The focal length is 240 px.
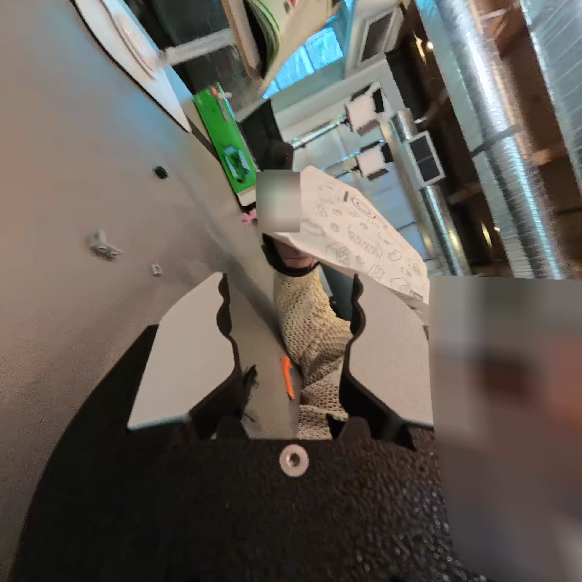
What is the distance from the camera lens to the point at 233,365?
0.074m

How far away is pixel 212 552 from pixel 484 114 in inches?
124.84

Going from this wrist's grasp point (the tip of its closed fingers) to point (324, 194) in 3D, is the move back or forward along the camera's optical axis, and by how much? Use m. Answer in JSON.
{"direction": "forward", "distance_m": 0.084}

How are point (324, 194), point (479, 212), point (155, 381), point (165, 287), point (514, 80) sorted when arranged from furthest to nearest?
point (479, 212)
point (514, 80)
point (324, 194)
point (165, 287)
point (155, 381)

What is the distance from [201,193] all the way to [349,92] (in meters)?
4.830

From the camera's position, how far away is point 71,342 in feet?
0.387

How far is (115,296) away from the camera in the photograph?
0.154 m

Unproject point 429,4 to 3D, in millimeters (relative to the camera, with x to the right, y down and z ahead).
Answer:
(1268, -2621, 2233)

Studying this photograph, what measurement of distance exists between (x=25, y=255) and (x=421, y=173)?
413.8 centimetres

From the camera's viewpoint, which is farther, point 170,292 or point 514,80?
point 514,80

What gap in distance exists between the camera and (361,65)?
363.7 cm

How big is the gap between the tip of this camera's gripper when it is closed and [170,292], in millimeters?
123

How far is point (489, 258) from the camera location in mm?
3477

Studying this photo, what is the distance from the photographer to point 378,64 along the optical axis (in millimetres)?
3700

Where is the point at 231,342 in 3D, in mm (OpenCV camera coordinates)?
(-20, 17, 82)

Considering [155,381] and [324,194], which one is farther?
[324,194]

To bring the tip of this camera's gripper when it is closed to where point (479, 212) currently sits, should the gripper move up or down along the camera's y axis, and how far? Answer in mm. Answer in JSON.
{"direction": "up", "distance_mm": 1093}

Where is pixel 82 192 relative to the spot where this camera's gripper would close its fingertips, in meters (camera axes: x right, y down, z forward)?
(-0.138, -0.056, 0.018)

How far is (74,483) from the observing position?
0.162 ft

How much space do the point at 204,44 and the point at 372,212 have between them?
1.434 ft

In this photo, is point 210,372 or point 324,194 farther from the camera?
point 324,194

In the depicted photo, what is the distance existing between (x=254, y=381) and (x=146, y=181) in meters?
0.248

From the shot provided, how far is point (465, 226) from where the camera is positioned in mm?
3731

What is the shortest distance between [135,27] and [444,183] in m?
4.365

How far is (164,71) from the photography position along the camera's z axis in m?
0.474

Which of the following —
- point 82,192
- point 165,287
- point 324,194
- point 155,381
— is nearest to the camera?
point 155,381

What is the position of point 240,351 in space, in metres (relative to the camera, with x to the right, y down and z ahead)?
(-0.061, 0.073, 0.297)
